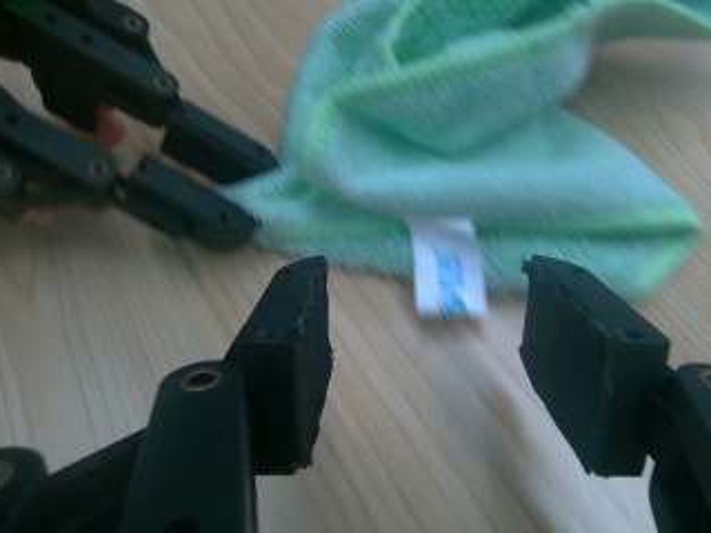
**Question:** Give the depth of point column 616, row 98 relative to the camera. Answer in centimetres. Round it.
**Answer:** around 18 centimeters

**Question:** Based on this photo, what's the distance between point column 47, row 356 and point column 403, row 325? Answer in centimetres. Round it.
**Answer:** around 12 centimeters

**Question:** Estimate depth: point column 474, row 112. Answer in centimetres. Round it.
**Answer:** around 15 centimeters

